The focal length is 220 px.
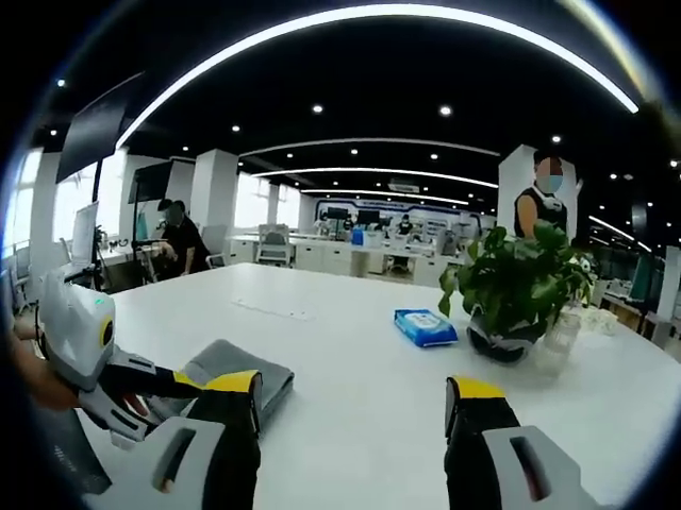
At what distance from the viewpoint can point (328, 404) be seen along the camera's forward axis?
28.1 centimetres

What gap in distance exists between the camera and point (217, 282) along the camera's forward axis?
819 mm

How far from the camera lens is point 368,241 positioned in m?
3.274

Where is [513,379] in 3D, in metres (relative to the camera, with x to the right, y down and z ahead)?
(0.320, 0.212, 0.317)

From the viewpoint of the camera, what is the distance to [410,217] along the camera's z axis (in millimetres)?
5349

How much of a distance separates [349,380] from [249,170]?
570.2 centimetres

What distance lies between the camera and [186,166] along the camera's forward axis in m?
3.171

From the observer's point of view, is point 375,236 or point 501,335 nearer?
point 501,335

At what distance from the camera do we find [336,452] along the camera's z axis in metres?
0.195

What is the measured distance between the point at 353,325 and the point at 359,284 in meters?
0.465

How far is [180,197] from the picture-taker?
318.9 centimetres

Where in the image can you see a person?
(181, 240)

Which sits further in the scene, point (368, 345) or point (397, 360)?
point (368, 345)

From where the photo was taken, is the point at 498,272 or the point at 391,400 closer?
the point at 391,400

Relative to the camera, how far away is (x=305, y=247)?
9.370ft

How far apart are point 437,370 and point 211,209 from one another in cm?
403.5

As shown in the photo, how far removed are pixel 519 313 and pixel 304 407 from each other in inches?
15.86

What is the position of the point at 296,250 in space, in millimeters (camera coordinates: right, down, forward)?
(-711, -285, 2872)
